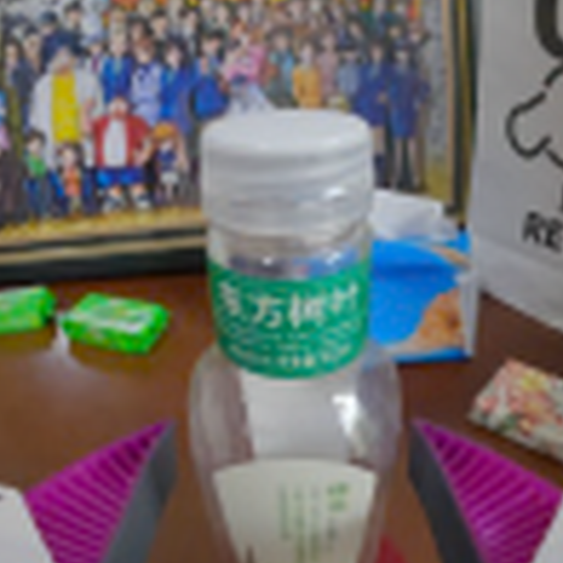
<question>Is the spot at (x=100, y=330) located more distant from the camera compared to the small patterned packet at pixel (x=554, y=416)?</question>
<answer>Yes</answer>
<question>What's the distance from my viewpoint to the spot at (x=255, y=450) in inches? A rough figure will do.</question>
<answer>Roughly 5 inches</answer>
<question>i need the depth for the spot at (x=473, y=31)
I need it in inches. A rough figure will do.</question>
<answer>Roughly 17 inches</answer>
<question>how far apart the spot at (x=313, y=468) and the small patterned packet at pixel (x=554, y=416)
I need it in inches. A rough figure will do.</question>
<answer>Roughly 8 inches</answer>
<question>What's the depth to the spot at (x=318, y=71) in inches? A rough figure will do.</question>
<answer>Roughly 17 inches</answer>
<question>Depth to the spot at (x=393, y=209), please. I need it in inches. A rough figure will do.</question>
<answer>Roughly 13 inches</answer>
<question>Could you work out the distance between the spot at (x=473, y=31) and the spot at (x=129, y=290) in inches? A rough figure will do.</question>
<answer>Roughly 16 inches</answer>
